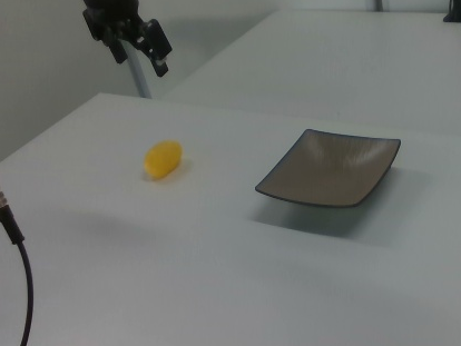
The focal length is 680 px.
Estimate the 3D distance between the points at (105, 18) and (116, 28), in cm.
5.0
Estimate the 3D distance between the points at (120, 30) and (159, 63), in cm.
7.9
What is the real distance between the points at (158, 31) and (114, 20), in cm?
6.7
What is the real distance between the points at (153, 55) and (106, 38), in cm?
9.1
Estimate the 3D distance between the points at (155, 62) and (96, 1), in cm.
13.6
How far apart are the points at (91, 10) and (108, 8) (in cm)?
3.0
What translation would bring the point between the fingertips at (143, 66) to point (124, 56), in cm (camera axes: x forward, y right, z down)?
1.7, -3.7, -1.9
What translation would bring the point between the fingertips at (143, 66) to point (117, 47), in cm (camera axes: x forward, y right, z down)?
-0.1, -4.3, -3.1
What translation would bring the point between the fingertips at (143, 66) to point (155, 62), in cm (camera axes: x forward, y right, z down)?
-4.7, 3.2, 0.1
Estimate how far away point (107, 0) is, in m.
0.992
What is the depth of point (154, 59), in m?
1.080
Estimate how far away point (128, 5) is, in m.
1.017
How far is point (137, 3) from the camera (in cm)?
104.0
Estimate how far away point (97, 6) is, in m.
0.998
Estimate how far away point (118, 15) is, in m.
1.014
